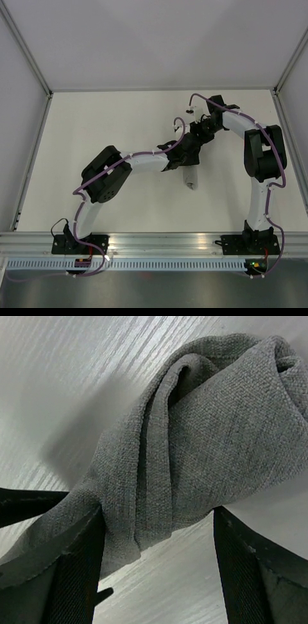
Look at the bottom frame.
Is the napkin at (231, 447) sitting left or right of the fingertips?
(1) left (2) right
2
